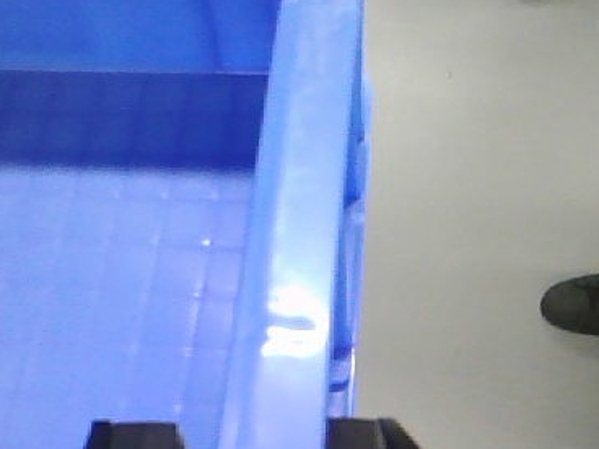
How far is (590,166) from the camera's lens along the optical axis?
1493mm

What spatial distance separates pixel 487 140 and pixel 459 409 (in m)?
0.53

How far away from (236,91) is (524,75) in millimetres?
1395

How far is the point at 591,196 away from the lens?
1461 mm

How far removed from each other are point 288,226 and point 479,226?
1.37 meters

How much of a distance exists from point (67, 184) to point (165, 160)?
0.04 m

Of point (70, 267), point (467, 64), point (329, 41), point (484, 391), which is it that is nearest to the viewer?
point (329, 41)

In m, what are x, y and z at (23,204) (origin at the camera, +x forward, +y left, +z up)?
(0.323, 0.113, 0.008)

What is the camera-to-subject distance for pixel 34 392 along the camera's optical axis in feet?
0.92

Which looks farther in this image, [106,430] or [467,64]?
[467,64]

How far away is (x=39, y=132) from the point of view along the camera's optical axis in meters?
0.34

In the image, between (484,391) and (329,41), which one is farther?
(484,391)

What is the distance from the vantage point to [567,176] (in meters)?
1.49

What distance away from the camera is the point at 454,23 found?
5.642 ft

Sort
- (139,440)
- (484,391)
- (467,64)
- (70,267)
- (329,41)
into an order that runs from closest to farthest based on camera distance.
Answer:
(139,440) < (329,41) < (70,267) < (484,391) < (467,64)

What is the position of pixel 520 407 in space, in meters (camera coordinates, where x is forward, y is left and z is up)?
(1.256, -0.334, -0.280)

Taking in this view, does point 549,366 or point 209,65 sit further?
point 549,366

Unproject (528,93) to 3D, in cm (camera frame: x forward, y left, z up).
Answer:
(159.5, -43.2, 24.9)

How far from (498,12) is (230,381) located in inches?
68.27

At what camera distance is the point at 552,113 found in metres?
1.56

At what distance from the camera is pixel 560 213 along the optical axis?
4.753 feet

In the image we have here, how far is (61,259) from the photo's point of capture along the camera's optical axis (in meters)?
0.31

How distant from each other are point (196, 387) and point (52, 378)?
0.05 m
